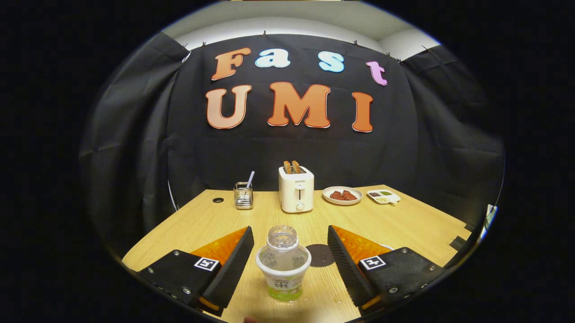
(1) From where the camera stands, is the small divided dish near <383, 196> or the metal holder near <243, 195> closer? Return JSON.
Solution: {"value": "metal holder"}
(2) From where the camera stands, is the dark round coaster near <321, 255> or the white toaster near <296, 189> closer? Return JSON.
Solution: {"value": "dark round coaster"}
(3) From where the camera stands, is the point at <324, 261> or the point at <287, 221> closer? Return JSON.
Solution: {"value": "point at <324, 261>"}
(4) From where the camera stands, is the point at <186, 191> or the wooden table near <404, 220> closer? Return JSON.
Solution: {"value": "wooden table near <404, 220>"}
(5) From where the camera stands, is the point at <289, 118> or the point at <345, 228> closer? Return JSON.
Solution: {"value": "point at <345, 228>"}
